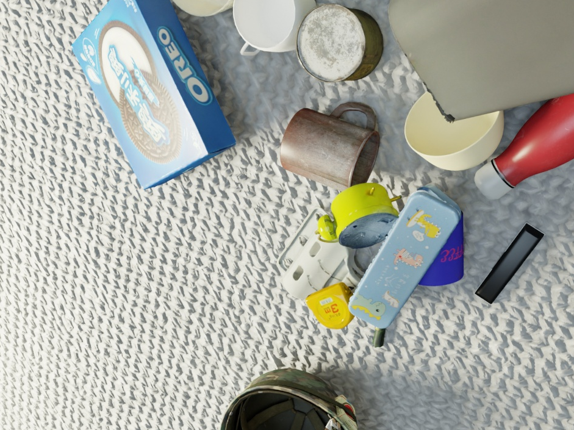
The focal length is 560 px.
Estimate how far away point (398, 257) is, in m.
0.658
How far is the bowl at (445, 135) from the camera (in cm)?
67.1
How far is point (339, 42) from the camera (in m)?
0.658
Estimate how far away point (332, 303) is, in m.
0.753
